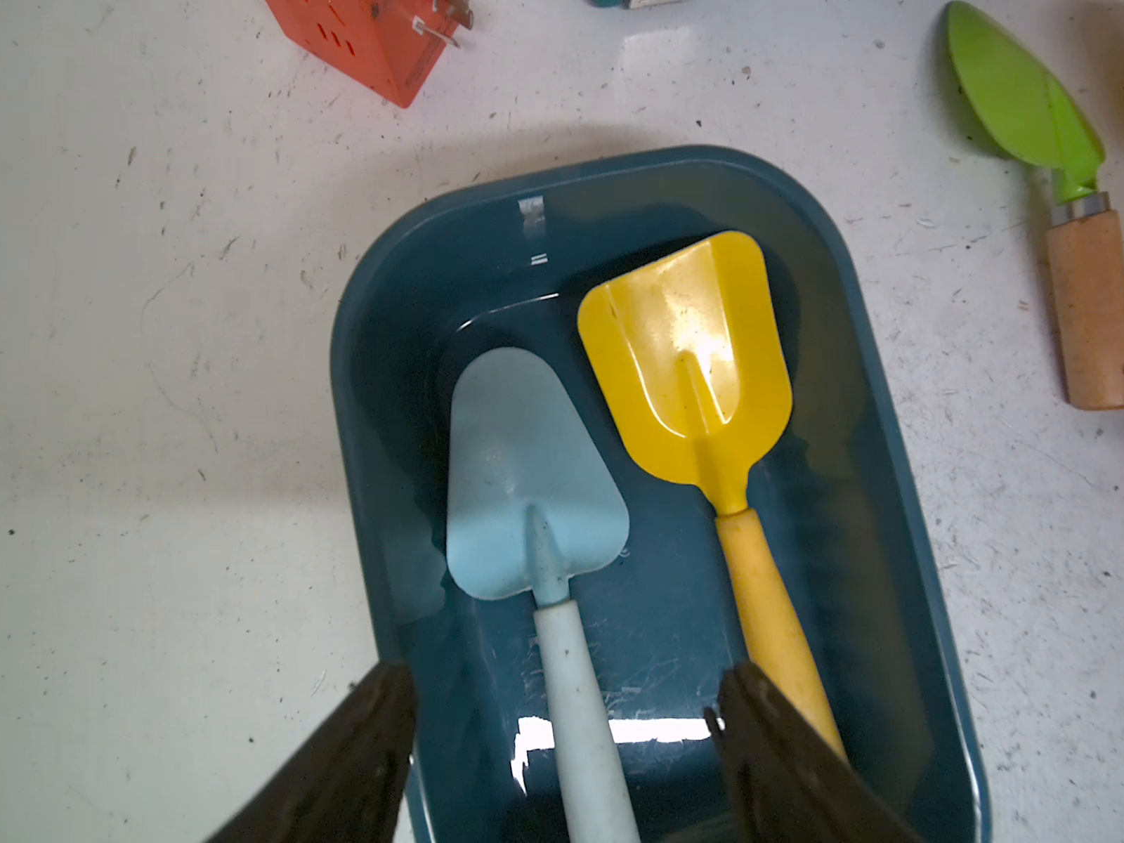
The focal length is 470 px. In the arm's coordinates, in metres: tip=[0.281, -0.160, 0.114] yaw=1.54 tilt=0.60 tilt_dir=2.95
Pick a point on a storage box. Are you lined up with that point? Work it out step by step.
Storage box: pixel (901, 511)
Going straight down, the gripper lands at: (543, 587)
Error right in the picture ≈ 0.116 m
Error up in the picture ≈ 0.029 m
Picture right, in the arm's axes = (cos(yaw), sin(yaw)) = (cos(1.54), sin(1.54)) = (0.031, 1.000)
Picture up, in the arm's axes = (-sin(yaw), cos(yaw)) = (-1.000, 0.031)
Move = error right × picture right + error up × picture up = 0.116 × (0.031, 1.000) + 0.029 × (-1.000, 0.031) = (-0.025, 0.117) m
Target = tip + move = (0.281, -0.160) + (-0.025, 0.117) = (0.256, -0.043) m
Length of the move = √((-0.025)² + 0.117²) = 0.120 m
Lined up (within 0.02 m)? 0.120 ≥ 0.02, so no
